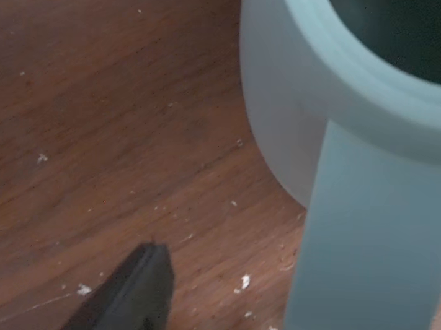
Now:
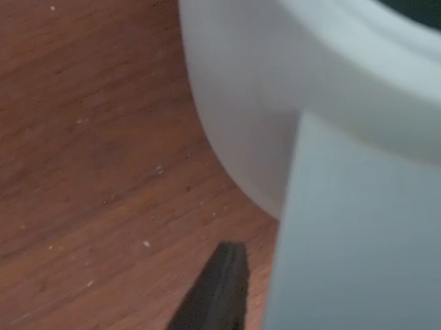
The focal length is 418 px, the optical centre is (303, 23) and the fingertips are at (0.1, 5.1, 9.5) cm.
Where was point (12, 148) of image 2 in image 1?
[118, 128]
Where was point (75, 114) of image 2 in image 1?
[167, 98]
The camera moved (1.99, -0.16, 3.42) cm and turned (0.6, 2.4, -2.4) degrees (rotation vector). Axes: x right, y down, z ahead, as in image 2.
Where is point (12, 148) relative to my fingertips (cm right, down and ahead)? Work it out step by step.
Match in image 1: (118, 128)
Lens distortion: small
Corrected for the turn = (118, 128) rotated by (-0.6, -2.4, 2.4) degrees = (92, 126)
Shift in x = 92 - 12 = 80 px
Pixels from centre = 92 - 303 = -211 px
Depth = (focal length × move right - pixels from centre × move ahead) / shift = (418 × 1.99 - (-211) × 3.42) / 80 = (831.82 - (-721.62)) / 80 = 1553.44 / 80 = 19.4 cm
Right of the camera ≈ -13.6 cm
Down from the camera ≈ 5.5 cm
Offset = (right, down, depth) - fingertips = (-13.6, 5.5, 19.4) - (0.1, 5.1, 9.5) = (-13.7, 0.4, 9.9) cm
Between the fingers? no
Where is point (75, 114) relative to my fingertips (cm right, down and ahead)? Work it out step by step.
Match in image 1: (167, 98)
Lens distortion: small
Corrected for the turn = (167, 98) rotated by (-0.6, -2.4, 2.4) degrees = (144, 97)
Shift in x = 144 - 75 = 69 px
Pixels from centre = 144 - 303 = -159 px
Depth = (focal length × move right - pixels from centre × move ahead) / shift = (418 × 1.99 - (-159) × 3.42) / 69 = (831.82 - (-543.78)) / 69 = 1375.6 / 69 = 19.9 cm
Right of the camera ≈ -10.9 cm
Down from the camera ≈ 4.1 cm
Offset = (right, down, depth) - fingertips = (-10.9, 4.1, 19.9) - (0.1, 5.1, 9.5) = (-11.0, -1.0, 10.4) cm
Between the fingers? no
